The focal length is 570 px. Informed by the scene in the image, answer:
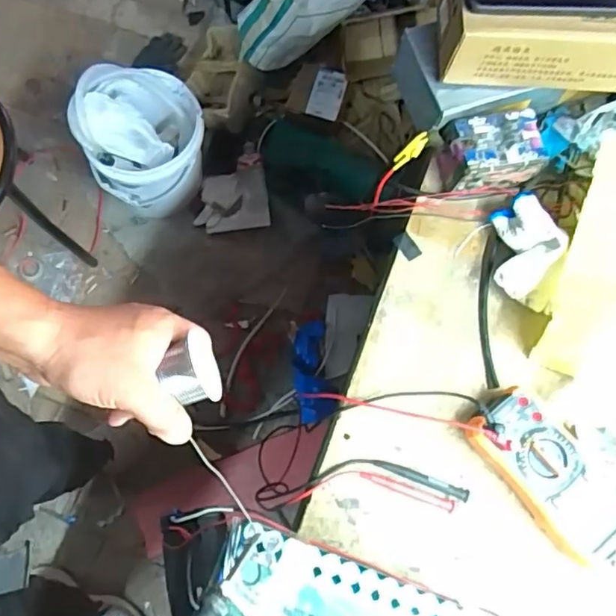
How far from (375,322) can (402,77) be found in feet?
1.023

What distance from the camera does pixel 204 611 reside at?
44.9 cm

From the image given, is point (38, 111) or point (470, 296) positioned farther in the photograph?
point (38, 111)

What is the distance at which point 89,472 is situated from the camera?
1.157 m

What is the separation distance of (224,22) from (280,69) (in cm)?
25.5

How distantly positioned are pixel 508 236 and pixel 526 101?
0.156 meters

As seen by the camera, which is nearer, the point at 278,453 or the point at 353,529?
the point at 353,529

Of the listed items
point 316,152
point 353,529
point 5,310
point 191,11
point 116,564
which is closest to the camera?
point 5,310

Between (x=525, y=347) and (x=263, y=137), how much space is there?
101.2cm

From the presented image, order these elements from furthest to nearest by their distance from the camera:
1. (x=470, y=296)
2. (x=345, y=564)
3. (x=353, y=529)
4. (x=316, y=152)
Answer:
(x=316, y=152), (x=470, y=296), (x=353, y=529), (x=345, y=564)

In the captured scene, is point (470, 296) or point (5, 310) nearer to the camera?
point (5, 310)

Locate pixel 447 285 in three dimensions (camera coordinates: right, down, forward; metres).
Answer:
(0.158, -0.026, 0.680)

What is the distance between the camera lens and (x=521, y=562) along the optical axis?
0.611 m

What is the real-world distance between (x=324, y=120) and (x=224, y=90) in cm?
30.3

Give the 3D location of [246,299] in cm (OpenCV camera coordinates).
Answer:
(-15.1, -2.0, 137.4)

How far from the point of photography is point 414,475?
0.610 m

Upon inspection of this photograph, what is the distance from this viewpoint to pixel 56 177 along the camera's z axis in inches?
56.63

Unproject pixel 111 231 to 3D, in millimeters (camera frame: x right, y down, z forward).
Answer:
(-496, -192, 1406)

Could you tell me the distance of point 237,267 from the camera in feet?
4.573

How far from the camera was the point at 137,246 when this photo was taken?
1.410 metres

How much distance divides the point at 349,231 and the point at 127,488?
79.9cm

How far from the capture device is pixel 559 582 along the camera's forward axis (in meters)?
0.610

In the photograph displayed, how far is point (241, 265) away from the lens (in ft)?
4.576
